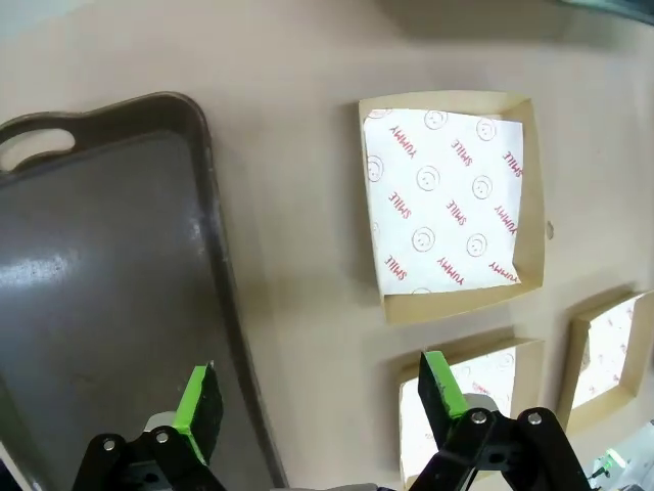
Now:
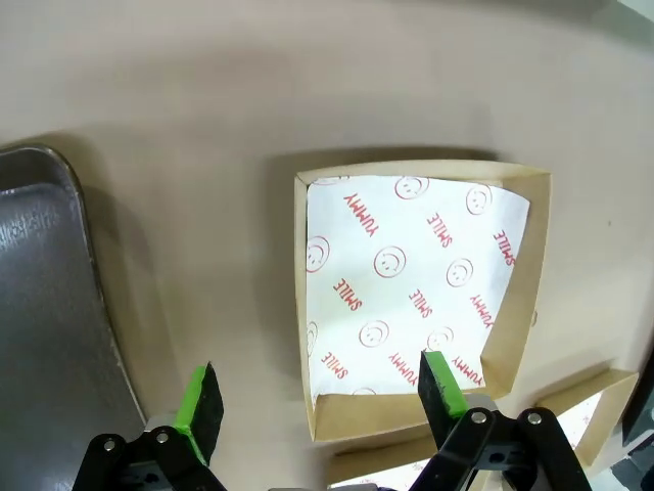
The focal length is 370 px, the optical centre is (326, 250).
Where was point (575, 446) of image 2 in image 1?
[618, 379]
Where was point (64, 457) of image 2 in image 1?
[145, 397]
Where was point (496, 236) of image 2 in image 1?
[504, 156]
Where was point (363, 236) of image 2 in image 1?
[406, 158]
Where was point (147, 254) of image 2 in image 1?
[246, 178]
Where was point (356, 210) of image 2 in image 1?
[399, 138]
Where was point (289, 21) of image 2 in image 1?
[338, 16]
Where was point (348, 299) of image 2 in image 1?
[401, 208]
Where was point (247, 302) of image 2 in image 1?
[325, 213]
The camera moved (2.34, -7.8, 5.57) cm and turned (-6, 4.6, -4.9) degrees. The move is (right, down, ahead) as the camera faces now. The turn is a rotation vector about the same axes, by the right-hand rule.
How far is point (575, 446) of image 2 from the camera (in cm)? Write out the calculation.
In image 1: (618, 379)
Lens distortion: too large to triangulate
Depth by eye ≈ 32.0 cm
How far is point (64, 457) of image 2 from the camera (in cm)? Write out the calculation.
In image 1: (145, 397)
Lens distortion: too large to triangulate
Depth by eye ≈ 19.3 cm
